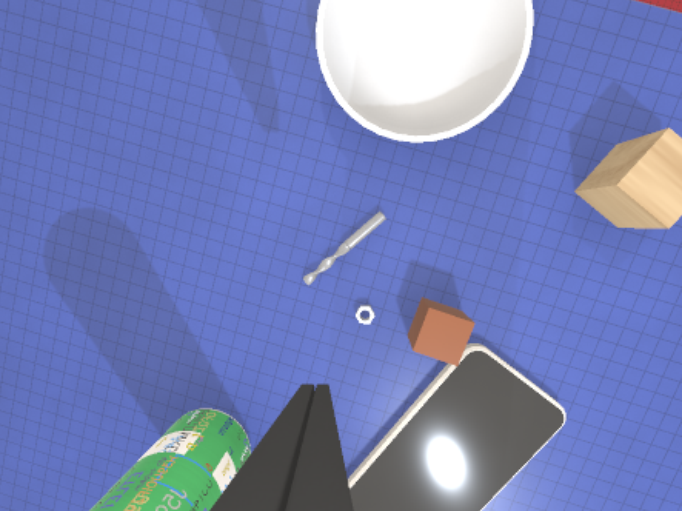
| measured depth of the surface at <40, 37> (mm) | 196 |
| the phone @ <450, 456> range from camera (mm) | 190 |
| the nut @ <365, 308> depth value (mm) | 189 |
